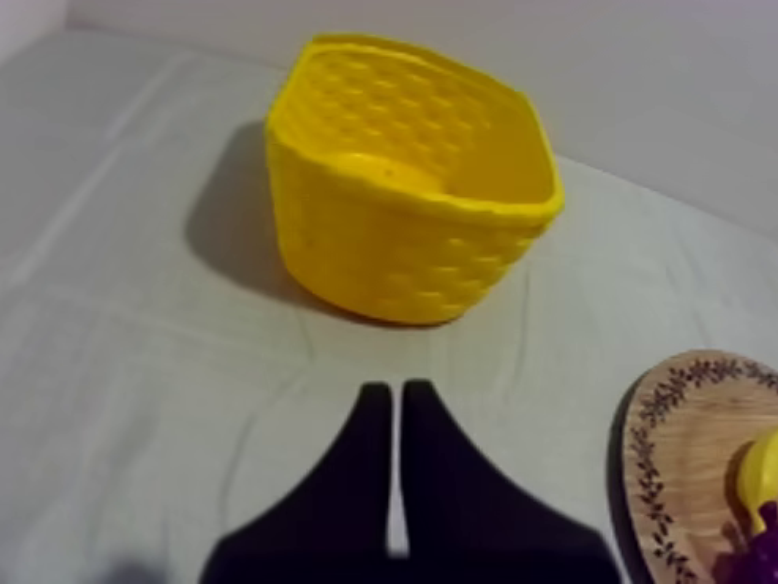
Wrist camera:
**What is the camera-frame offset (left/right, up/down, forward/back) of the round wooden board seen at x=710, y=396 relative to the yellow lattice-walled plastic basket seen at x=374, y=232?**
right: 10.6 inches, then down: 4.7 inches, then forward: 3.4 inches

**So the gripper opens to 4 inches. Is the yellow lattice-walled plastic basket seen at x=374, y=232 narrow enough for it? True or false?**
false

